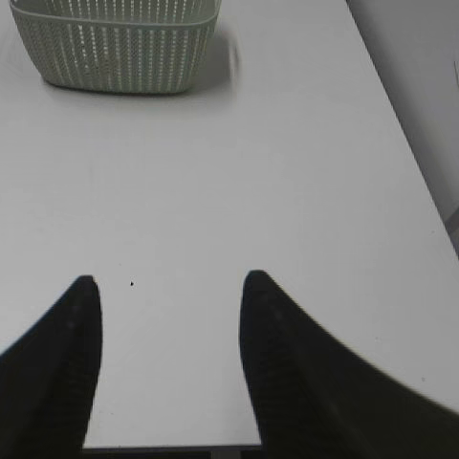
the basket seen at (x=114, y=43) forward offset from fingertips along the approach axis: 0.377 m
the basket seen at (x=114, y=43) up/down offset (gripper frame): 0.034 m up
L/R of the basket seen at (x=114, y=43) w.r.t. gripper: left
